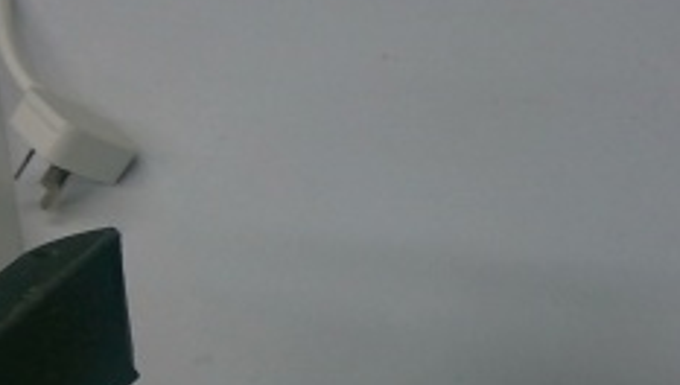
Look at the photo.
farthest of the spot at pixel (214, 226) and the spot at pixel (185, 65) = the spot at pixel (185, 65)
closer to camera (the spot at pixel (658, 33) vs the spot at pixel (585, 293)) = the spot at pixel (585, 293)
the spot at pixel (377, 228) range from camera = 8.5 inches
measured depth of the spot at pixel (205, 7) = 12.1 inches
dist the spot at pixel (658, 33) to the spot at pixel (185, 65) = 7.8 inches
